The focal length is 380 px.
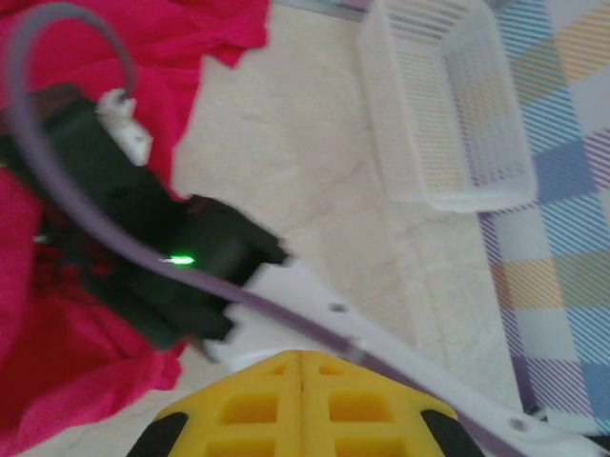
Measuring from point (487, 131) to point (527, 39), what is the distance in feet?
0.55

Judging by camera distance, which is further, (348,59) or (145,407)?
(348,59)

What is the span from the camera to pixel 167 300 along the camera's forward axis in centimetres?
17.9

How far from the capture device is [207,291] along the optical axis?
0.18 m

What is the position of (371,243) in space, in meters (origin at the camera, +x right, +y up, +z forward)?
(0.103, -0.019, 0.541)

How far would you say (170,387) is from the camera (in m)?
0.37

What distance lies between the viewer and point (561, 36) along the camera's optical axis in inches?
23.11

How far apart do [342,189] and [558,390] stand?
515mm

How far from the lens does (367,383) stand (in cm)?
7.2

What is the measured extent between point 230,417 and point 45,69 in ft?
1.41

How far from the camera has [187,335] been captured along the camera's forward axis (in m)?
0.18

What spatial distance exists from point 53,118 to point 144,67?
0.28m

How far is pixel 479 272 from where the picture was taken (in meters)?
0.64

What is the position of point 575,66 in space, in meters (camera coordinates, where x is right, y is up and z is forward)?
(0.428, 0.254, 0.575)

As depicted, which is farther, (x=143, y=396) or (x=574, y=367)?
(x=574, y=367)

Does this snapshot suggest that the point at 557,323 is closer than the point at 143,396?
No

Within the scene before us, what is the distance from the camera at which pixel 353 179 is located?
54.7 centimetres

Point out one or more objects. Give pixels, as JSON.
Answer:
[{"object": "grey-purple cable", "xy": [249, 298]}]
